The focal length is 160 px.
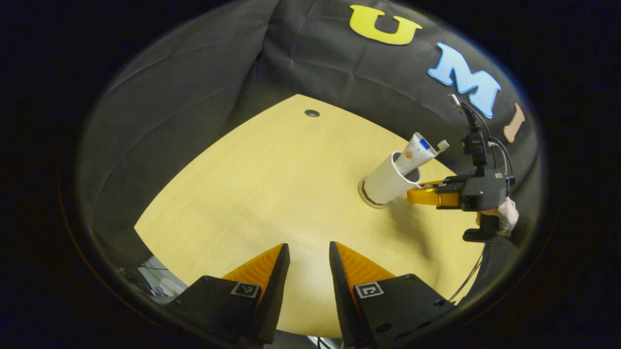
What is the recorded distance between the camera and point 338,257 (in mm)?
108

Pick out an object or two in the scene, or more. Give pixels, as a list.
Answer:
- light wooden table (271,194)
- toothpaste tube (416,152)
- round wooden coaster (363,193)
- white cup (385,184)
